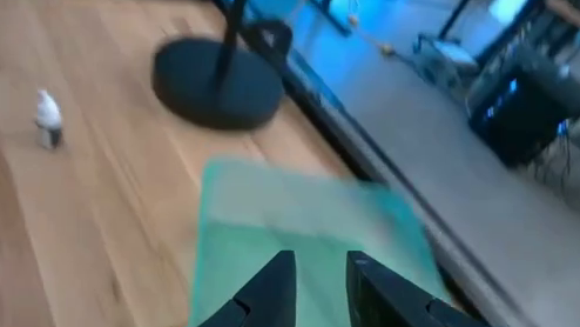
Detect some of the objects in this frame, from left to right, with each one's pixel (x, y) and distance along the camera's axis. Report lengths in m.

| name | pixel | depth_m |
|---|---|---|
| small white bottle | [48, 120] | 0.304 |
| black round stand base | [251, 92] | 0.436 |

